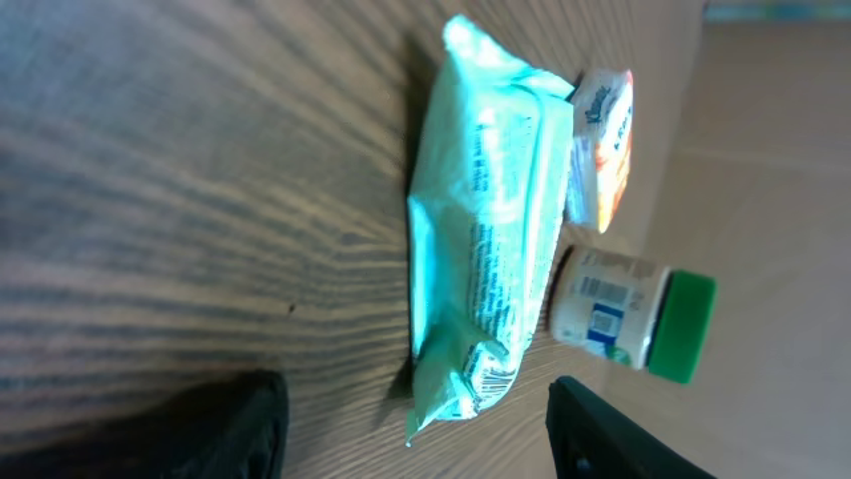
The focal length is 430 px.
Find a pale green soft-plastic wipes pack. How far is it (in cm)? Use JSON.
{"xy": [488, 186], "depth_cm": 10.7}
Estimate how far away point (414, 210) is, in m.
0.121
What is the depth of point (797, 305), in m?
0.565
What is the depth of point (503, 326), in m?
0.119
